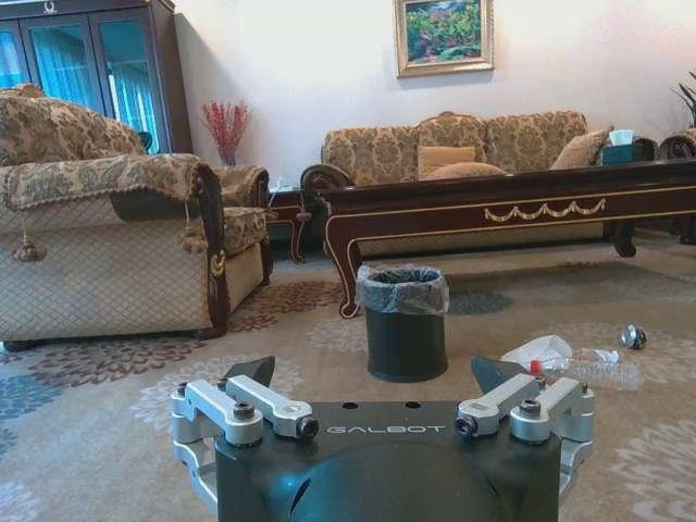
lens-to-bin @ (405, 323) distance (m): 1.1
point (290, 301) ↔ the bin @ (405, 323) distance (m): 1.0
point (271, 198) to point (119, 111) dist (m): 1.5
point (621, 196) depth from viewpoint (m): 1.6
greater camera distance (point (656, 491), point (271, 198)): point (271, 198)
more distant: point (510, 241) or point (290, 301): point (510, 241)
